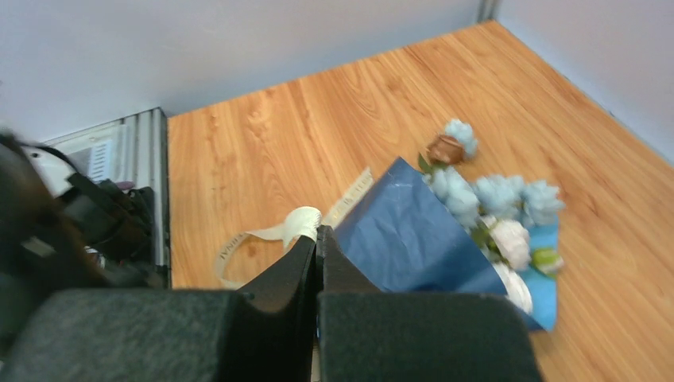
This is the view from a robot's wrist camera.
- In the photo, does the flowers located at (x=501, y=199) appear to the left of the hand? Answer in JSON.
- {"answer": false}
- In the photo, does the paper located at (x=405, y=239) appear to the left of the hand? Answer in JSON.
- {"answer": false}
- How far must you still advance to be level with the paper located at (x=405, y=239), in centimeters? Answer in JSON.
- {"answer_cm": 9.7}
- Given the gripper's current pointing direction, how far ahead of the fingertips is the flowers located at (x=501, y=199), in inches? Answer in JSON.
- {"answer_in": 6.9}
